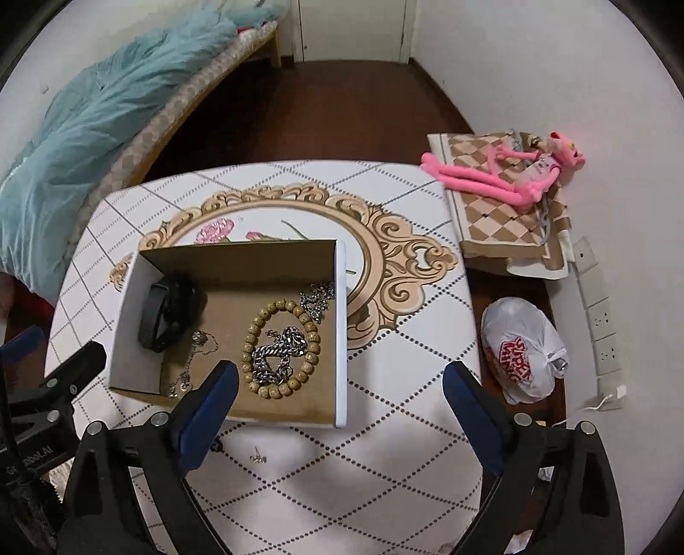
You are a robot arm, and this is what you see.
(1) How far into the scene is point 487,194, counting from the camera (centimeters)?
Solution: Maybe 58.3 centimeters.
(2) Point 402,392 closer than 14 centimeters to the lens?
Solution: nope
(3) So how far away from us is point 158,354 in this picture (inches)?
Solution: Its depth is about 7.9 inches.
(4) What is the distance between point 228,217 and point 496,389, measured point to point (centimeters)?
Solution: About 73.3 centimeters apart.
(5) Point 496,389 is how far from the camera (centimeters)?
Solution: Depth: 59.3 centimeters.
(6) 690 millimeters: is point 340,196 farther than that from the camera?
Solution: nope
